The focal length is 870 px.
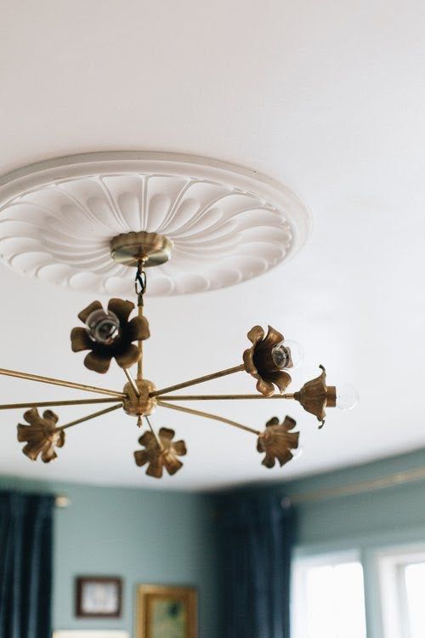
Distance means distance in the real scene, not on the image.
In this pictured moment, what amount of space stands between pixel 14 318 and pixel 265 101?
4.80ft

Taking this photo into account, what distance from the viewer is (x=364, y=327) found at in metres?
3.14

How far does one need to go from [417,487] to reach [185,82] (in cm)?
368

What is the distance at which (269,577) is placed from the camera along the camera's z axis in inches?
227

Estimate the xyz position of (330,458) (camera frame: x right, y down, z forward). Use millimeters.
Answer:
(709, 842, 5230)

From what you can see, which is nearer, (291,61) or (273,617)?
(291,61)

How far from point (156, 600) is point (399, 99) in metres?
4.86

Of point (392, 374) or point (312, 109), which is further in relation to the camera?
point (392, 374)

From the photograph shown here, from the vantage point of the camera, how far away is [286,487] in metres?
5.99

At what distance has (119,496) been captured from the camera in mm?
6023

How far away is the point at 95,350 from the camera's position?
1.88 meters

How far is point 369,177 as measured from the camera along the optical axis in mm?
2113

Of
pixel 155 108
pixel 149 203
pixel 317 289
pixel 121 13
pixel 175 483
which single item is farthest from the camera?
pixel 175 483

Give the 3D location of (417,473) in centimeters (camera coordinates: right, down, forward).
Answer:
(115, 87, 488)

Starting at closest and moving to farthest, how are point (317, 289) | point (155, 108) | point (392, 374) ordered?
point (155, 108) < point (317, 289) < point (392, 374)

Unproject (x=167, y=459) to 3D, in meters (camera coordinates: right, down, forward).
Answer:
(-0.13, 0.42, 2.58)

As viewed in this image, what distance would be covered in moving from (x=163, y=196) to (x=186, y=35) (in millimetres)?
605

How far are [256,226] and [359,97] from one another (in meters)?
0.59

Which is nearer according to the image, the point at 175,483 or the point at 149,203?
the point at 149,203

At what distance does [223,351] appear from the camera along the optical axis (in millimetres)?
3369

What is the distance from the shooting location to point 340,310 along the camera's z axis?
297 cm

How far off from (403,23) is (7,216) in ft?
3.65

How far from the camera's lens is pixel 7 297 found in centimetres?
276
